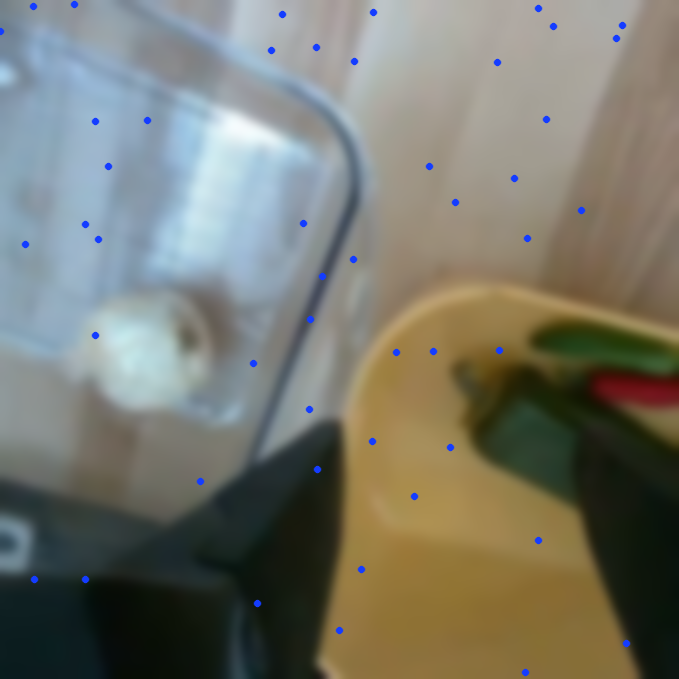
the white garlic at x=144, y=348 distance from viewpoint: 204 mm
